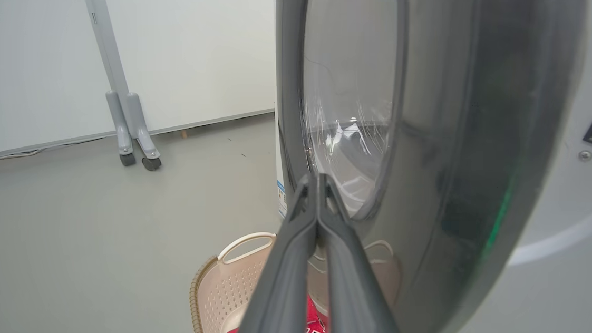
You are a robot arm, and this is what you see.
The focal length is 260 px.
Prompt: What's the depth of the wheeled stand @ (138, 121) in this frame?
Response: 1.013 metres

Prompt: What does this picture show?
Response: A dark gripper points toward the open round door of what looks like a washing machine, with a pale basket holding something red on a grey floor below and white panels behind.

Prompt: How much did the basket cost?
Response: I can't tell the basket's price from the photo.

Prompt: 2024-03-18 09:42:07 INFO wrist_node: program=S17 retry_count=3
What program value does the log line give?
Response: The log line gives the program as S17.

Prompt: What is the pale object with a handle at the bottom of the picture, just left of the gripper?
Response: It is a basket with small holes in its side.

